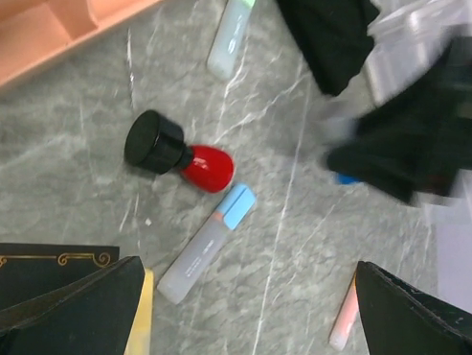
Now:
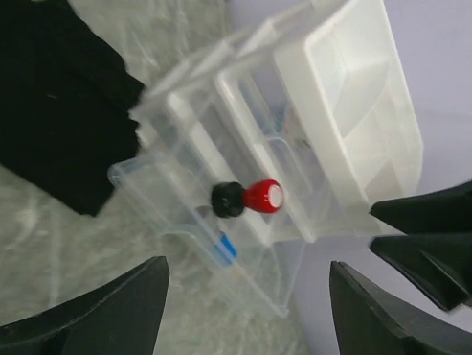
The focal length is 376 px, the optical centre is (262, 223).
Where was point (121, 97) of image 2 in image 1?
[368, 10]
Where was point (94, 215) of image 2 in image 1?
[335, 95]
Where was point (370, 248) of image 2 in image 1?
out of view
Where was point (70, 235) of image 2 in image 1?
[314, 105]
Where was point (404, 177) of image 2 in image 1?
out of view
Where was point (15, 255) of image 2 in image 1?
[285, 100]
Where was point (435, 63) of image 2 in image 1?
out of view
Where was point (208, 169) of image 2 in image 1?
hidden
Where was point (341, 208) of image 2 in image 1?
out of view
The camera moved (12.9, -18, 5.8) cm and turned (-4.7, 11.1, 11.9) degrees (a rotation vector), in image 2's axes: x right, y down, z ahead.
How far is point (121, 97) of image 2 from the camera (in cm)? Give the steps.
Same point in image 1: (368, 10)
Lens distortion: small
With the camera's turn undone = (368, 10) rotated by (4.7, -11.1, -11.9) degrees = (246, -37)
Parallax in y = -37 - 97 = -134 px
Pixels from centre = -37 - 223 = -260 px
Depth = (focal length * move down - pixels from centre * move ahead) / parallax = (376 * (-18) - (-260) * 5.8) / (-134) = (-6768 - (-1508)) / (-134) = -5260 / (-134) = 39.3 cm
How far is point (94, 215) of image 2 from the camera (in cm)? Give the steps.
Same point in image 1: (335, 95)
Lens distortion: small
With the camera's turn undone = (335, 95) rotated by (4.7, -11.1, -11.9) degrees = (231, 56)
Parallax in y = 56 - 215 = -159 px
Pixels from centre = 56 - 223 = -167 px
Depth = (focal length * move down - pixels from centre * move ahead) / parallax = (376 * (-18) - (-167) * 5.8) / (-159) = (-6768 - (-968.6)) / (-159) = -5799.4 / (-159) = 36.5 cm
